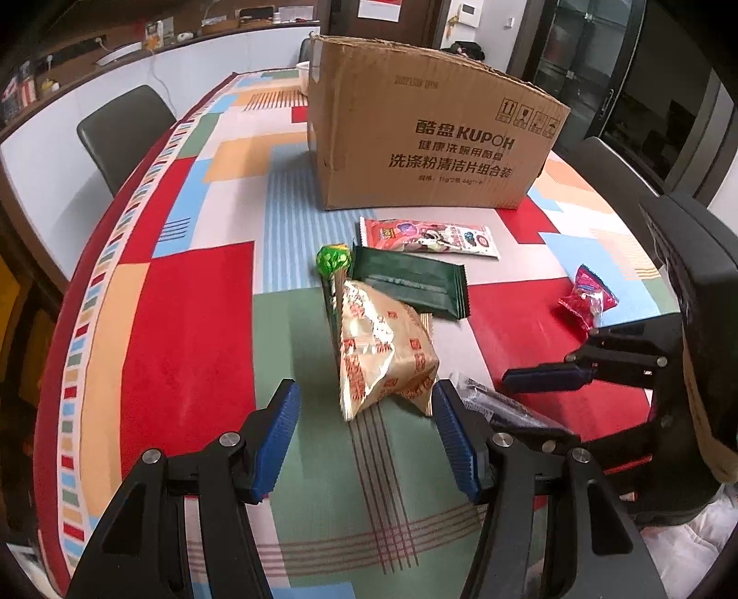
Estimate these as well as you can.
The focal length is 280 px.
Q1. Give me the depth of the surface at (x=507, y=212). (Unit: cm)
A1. Approximately 28.7 cm

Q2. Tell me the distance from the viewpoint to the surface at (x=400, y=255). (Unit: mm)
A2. Approximately 210 mm

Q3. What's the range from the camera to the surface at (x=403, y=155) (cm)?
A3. Approximately 20.5 cm

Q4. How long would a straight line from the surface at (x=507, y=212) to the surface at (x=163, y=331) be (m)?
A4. Approximately 0.356 m

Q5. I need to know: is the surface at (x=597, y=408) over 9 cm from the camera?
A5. Yes

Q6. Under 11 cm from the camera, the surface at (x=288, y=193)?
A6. No

